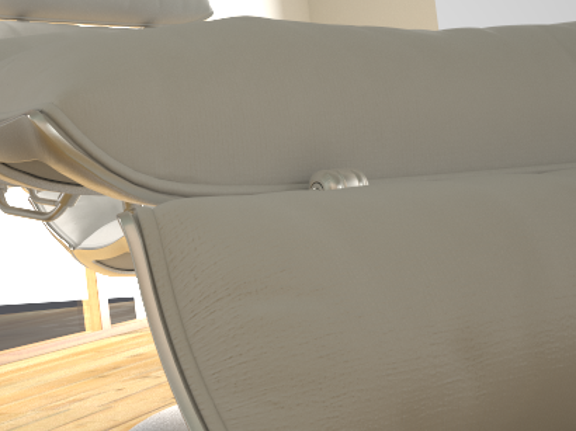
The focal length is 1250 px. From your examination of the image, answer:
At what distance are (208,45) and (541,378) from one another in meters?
0.21

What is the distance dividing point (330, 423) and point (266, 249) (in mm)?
65

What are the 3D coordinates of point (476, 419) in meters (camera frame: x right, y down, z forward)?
(0.07, 0.07, 0.46)

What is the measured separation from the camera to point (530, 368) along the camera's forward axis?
1.55 feet

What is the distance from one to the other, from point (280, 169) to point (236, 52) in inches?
2.3

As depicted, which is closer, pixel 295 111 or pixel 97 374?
pixel 295 111

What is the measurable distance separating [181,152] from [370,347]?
0.48 ft

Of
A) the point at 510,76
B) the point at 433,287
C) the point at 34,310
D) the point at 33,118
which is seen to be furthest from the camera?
the point at 34,310

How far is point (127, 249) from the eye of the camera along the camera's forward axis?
5.42 ft

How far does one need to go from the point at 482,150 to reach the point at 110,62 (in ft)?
0.72

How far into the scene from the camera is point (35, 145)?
51cm

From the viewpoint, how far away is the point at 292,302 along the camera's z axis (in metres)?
0.43

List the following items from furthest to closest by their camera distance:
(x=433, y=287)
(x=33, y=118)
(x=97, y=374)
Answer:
1. (x=97, y=374)
2. (x=33, y=118)
3. (x=433, y=287)

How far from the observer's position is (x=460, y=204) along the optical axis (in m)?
0.49

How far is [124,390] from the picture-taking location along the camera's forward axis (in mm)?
2629

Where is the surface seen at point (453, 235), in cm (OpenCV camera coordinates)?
(6, 1, 48)

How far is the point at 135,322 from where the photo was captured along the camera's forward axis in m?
4.74

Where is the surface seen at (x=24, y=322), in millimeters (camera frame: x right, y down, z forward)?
(-844, 343, 3943)

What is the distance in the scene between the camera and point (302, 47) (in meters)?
0.60

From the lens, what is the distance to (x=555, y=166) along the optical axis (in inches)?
27.1

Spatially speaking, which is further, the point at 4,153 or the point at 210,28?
the point at 210,28

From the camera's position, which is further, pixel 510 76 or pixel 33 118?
pixel 510 76

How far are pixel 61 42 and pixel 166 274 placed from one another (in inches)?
6.3
